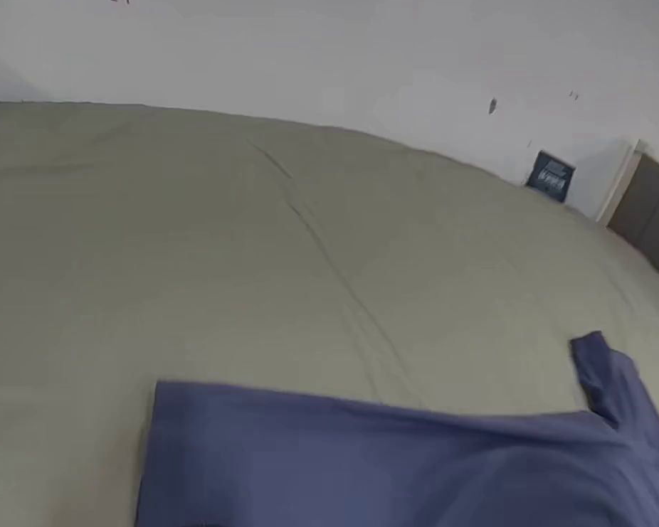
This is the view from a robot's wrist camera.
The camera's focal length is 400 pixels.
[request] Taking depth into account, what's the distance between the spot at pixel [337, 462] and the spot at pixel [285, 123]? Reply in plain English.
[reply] About 790 mm apart.
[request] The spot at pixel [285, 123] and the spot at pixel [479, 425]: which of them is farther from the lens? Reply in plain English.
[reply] The spot at pixel [285, 123] is further.
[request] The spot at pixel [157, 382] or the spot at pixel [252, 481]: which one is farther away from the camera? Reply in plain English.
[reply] The spot at pixel [157, 382] is deeper.
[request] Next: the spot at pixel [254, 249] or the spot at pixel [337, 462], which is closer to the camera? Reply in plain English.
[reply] Closer: the spot at pixel [337, 462]
